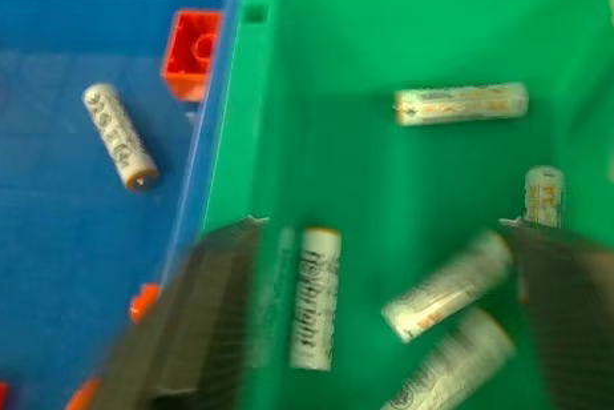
<question>Determine the physical width of the battery at pixel column 134, row 164. Measure in cm. Reply in plain English.</question>
<answer>Something like 1.4 cm.</answer>
<question>Compute the depth of the blue bin at pixel column 25, row 250 in camera coordinates. Measure in cm. Reply in plain English.</question>
<answer>It's roughly 21.7 cm from the lens.</answer>
<question>Estimate the distance that separates the blue bin at pixel column 25, row 250 and the battery at pixel column 134, row 164. Measure in cm. Reply in plain English.</question>
<answer>Just about 5.9 cm.</answer>
